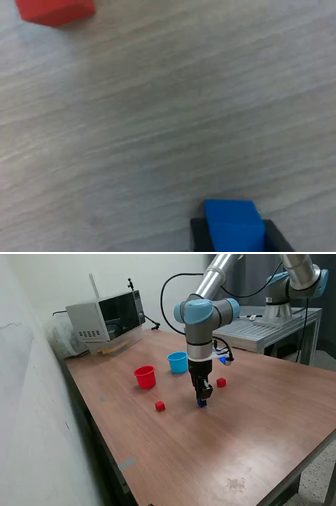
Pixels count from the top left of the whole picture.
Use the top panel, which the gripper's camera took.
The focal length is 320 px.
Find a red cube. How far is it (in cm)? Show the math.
Location: (55, 10)
Edges: (19, 13), (94, 13)
Apparent size = 94 - 19 = 75 px
True size: about 3.4 cm
Depth = focal length * true size / apparent size = 320 * 3.4 / 75 = 14.5 cm
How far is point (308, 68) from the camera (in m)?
0.155
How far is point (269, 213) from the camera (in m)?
0.172
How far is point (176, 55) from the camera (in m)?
0.157
